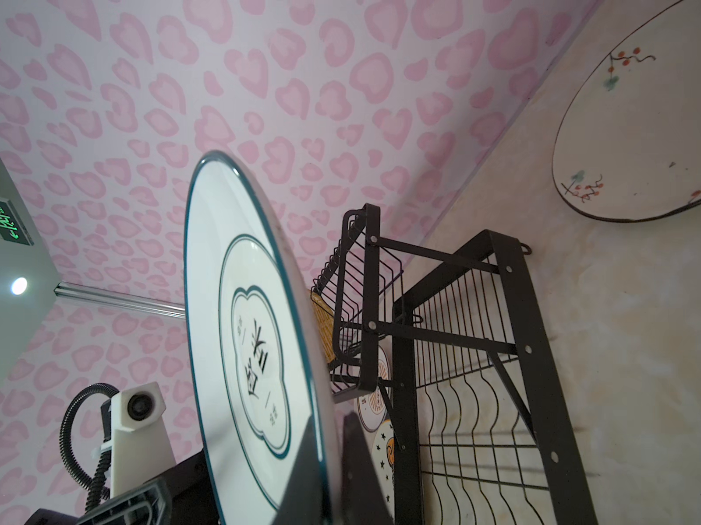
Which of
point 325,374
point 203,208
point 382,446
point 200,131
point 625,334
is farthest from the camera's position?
point 382,446

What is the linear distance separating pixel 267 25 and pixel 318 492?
54.9 cm

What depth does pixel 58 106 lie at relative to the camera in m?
0.51

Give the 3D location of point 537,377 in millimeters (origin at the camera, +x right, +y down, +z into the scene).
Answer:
(193, 113, 320)

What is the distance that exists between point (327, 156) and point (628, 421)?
54.4 cm

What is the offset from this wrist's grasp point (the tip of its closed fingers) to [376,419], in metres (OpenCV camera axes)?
(0.068, 0.310, 0.632)

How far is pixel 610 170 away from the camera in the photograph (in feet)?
1.12

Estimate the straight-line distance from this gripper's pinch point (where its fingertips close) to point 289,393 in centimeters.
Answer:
3.1

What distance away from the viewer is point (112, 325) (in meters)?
0.85

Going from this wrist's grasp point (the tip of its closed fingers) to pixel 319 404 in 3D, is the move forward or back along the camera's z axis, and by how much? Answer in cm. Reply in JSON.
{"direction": "back", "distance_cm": 2.9}

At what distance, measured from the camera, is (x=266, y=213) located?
0.08m

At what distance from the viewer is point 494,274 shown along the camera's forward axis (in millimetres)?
473

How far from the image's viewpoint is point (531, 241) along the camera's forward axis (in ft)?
1.41

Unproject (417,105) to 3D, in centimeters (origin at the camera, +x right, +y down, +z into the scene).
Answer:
(11.5, -25.7, 52.5)

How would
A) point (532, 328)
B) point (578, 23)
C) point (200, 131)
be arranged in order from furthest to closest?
point (200, 131)
point (578, 23)
point (532, 328)

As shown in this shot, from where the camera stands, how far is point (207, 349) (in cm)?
20.1

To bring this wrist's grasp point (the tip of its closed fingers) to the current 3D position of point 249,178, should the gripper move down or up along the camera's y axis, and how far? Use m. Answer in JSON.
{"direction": "up", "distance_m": 0.075}

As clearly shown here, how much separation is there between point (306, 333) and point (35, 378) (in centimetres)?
108.8

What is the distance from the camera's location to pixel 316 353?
0.07m

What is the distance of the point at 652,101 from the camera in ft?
1.05

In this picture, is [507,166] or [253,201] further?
[507,166]

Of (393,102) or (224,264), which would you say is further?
(393,102)

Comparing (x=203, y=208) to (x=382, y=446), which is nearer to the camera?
(x=203, y=208)

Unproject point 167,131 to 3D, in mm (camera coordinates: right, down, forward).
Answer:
(-359, -239, 549)

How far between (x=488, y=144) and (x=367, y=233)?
1.262 feet

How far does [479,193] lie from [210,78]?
20.07 inches

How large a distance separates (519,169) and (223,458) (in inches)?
20.37
